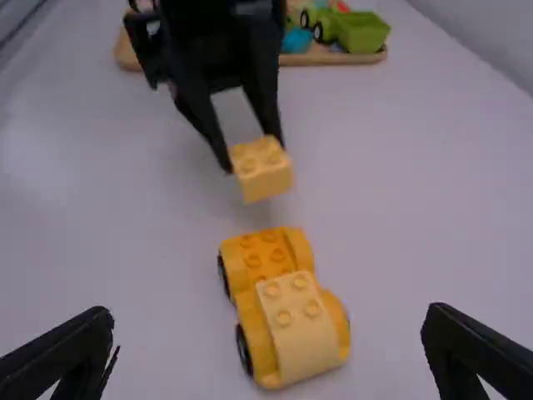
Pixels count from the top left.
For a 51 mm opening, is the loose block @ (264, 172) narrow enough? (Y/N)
Y
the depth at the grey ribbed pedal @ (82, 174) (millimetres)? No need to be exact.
not found
